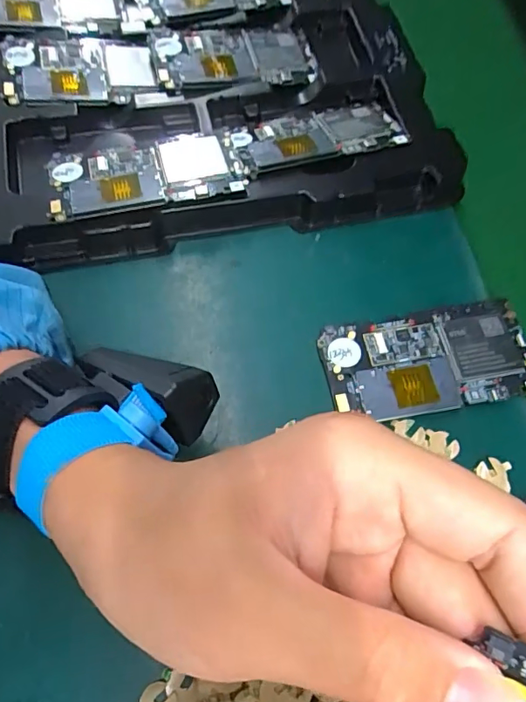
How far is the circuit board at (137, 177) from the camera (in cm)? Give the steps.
Edge pixels: (51, 199), (250, 171)
True size ≈ 13.2 cm
Apparent size = √((250 - 51)² + (199 - 171)²) = 201 px
Focal length ≈ 490 px
Depth = focal length · true size / apparent size = 490 · 13.2 / 201 = 32.2 cm
